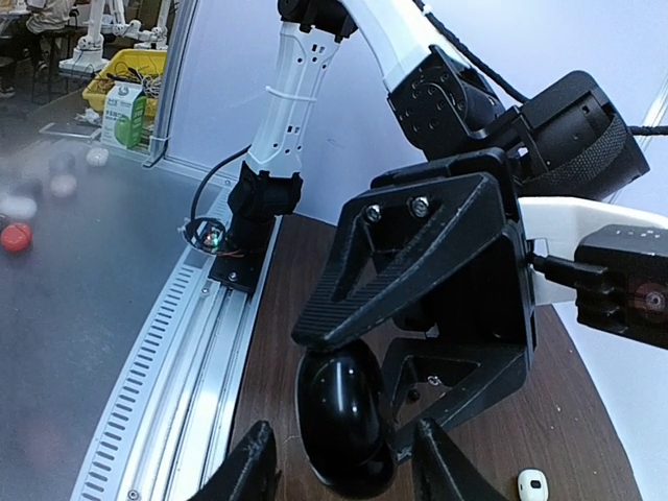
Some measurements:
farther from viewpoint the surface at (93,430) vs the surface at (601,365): the surface at (601,365)
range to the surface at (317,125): 25.6 in
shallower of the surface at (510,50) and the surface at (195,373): the surface at (195,373)
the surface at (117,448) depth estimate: 9.7 in
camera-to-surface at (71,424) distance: 9.4 in
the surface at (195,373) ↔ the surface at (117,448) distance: 4.8 in
